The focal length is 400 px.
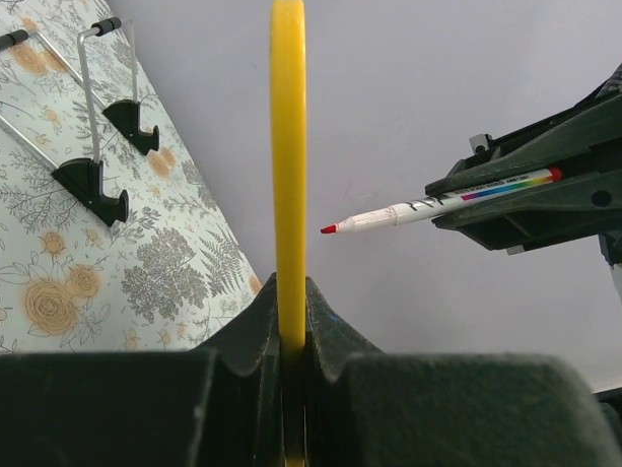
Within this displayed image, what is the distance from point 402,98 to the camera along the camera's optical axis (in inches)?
24.04

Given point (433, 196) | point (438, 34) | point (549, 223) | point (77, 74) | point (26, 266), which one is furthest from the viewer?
point (438, 34)

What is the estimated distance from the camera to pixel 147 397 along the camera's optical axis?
0.03 m

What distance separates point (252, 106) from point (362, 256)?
30.7cm

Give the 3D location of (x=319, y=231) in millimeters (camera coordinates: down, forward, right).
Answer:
(-3, 673, 13)

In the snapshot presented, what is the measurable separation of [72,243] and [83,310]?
0.06m

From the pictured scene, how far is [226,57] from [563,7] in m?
0.49

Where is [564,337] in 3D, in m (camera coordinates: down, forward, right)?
(0.171, 0.659, 0.416)

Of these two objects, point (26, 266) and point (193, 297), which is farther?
point (193, 297)

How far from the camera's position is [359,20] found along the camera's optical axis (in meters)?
0.60

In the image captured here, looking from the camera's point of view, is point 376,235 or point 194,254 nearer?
point 194,254

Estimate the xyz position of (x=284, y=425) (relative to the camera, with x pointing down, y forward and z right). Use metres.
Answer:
(0.047, 0.096, -0.006)

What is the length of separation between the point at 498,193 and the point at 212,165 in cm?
54.4

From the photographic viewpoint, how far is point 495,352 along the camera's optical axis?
682 mm

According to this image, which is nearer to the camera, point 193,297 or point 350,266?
point 193,297

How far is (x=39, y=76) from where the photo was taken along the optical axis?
1.271ft

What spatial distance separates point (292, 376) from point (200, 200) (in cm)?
53.4

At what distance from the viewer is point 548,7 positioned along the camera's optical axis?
0.56 meters

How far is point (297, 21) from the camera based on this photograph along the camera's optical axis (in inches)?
2.55

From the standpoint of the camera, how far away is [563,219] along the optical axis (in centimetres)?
22.1

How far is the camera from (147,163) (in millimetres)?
501

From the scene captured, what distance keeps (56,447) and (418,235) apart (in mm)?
653

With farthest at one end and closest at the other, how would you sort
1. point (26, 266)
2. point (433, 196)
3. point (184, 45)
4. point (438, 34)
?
point (184, 45), point (438, 34), point (26, 266), point (433, 196)
